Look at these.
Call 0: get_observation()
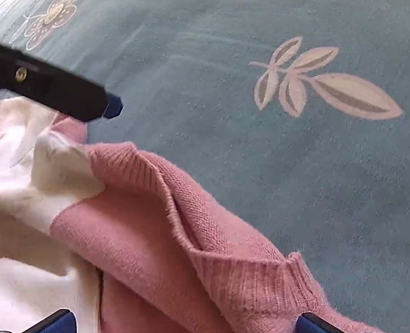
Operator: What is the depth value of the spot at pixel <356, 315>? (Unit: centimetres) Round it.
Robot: Roughly 15 cm.
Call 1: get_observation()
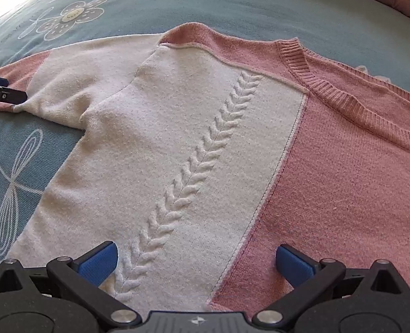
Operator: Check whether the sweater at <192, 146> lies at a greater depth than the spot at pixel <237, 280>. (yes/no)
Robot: yes
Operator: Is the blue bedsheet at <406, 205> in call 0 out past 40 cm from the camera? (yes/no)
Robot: no
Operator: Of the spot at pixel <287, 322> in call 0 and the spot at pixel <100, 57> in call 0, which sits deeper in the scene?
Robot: The more distant is the spot at pixel <100, 57> in call 0.
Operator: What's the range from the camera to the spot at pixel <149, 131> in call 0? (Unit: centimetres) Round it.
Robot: Roughly 29 cm.
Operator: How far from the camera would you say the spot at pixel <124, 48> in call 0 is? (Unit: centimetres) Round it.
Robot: Close to 38 cm.
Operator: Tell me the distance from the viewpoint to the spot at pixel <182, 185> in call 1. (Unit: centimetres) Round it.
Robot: It's about 17 cm away.
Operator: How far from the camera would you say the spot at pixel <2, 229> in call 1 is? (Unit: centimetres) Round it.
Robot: 16 cm, roughly.
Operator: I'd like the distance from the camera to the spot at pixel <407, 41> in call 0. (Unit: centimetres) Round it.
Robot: 23 cm from the camera.
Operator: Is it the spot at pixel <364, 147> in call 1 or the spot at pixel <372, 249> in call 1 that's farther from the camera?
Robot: The spot at pixel <364, 147> in call 1 is the more distant one.
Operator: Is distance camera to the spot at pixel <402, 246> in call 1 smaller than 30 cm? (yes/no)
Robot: yes
